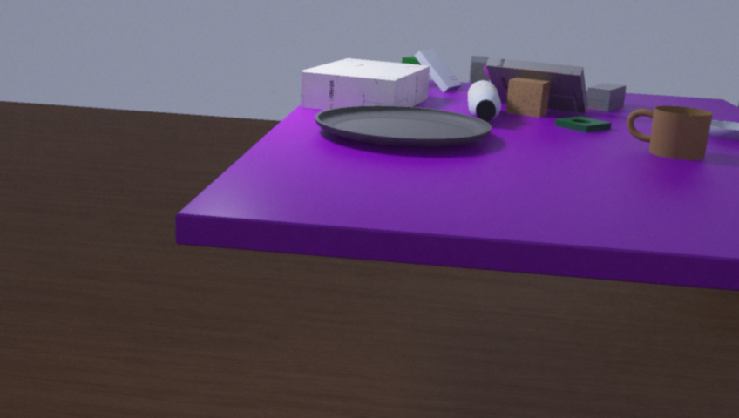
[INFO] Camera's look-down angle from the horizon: 16 deg
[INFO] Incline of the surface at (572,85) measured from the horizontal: 45 deg
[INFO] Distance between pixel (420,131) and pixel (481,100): 14 cm
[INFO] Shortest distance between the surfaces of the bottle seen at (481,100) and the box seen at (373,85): 8 cm
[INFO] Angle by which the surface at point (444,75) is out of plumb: 47 deg
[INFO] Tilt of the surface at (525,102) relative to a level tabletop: 90 deg
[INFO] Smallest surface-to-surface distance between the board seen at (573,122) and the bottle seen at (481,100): 9 cm
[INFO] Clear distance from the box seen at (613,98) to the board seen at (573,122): 14 cm
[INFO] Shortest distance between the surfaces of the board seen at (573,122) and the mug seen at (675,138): 9 cm
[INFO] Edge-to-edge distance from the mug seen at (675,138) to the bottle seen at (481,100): 19 cm
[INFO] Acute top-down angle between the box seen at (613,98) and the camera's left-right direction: 56 deg
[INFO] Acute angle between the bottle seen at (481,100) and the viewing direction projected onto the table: 5 deg
